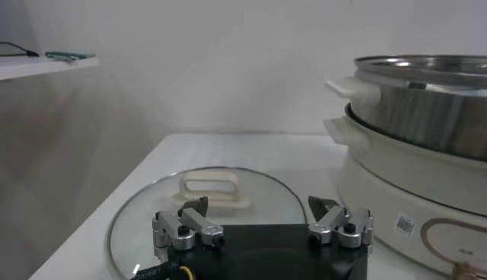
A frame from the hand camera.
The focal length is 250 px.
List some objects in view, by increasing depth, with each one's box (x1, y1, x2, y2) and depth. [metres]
- metal steamer pot: [326, 56, 487, 161], 0.226 m
- white electric cooker: [325, 111, 487, 277], 0.256 m
- glass pot lid: [107, 167, 307, 279], 0.356 m
- glass pot lid: [354, 55, 487, 88], 0.404 m
- teal object: [45, 51, 96, 62], 0.460 m

